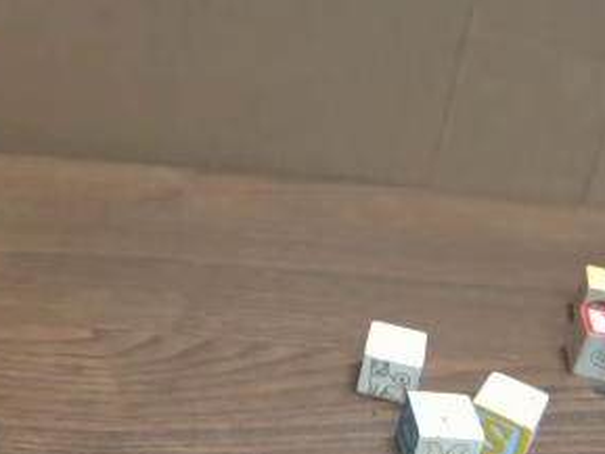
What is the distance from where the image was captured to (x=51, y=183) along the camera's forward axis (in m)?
0.55

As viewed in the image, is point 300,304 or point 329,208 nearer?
point 300,304

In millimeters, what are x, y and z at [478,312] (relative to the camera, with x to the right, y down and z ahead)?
(114, 57, 456)

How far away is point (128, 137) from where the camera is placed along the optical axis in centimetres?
60.1

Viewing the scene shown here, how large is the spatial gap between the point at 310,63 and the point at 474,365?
0.29m

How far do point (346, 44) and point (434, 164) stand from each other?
13.3 centimetres

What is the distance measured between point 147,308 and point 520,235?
316 millimetres

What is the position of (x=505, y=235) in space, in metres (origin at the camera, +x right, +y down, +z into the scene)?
(0.162, 0.007, 0.565)

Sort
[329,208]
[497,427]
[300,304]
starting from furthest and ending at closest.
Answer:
[329,208] > [300,304] > [497,427]

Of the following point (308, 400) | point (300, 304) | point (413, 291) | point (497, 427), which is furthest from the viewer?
point (413, 291)

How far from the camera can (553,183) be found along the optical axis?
63.7cm

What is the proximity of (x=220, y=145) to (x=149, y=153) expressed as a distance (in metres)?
0.07

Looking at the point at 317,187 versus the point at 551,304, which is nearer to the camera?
the point at 551,304

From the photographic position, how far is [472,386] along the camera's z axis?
15.24 inches

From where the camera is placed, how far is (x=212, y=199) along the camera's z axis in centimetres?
56.0

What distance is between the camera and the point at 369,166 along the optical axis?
0.62 m

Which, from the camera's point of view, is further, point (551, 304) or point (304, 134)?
point (304, 134)

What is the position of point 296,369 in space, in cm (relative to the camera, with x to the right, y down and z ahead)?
(-0.4, 8.0, 37.9)

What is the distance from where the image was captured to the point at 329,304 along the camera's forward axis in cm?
44.3

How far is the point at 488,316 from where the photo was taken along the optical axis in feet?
1.49

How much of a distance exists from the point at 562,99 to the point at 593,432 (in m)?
0.33

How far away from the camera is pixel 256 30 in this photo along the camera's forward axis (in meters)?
0.56

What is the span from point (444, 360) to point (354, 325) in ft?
0.19
